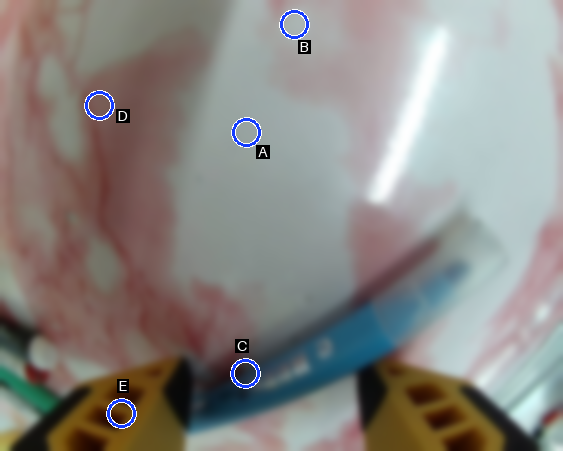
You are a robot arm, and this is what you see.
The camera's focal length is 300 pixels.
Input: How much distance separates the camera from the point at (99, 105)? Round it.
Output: 5 cm
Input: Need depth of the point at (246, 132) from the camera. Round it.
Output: 6 cm
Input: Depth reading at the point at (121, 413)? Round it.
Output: 6 cm
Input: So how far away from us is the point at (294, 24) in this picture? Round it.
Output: 5 cm
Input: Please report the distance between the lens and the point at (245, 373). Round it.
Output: 9 cm
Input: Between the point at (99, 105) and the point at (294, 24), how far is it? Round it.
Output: 4 cm
